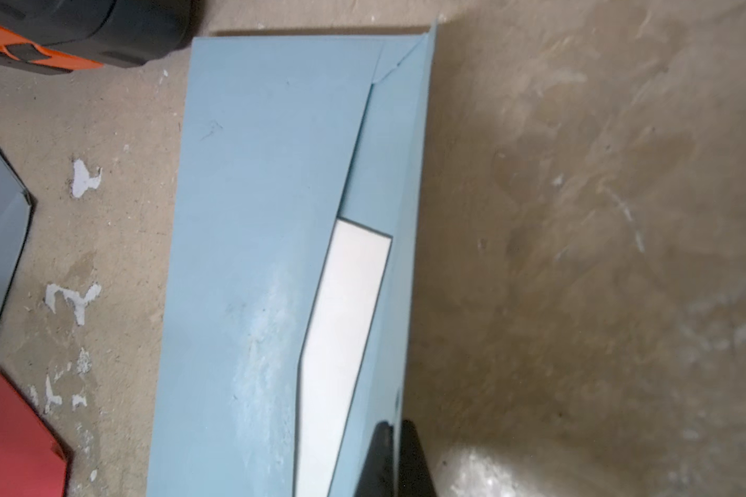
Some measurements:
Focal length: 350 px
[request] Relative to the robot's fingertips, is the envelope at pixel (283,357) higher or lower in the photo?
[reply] higher
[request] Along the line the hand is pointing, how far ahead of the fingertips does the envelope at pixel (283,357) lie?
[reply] roughly 0.043 metres
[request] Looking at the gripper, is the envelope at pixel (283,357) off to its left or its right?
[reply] left
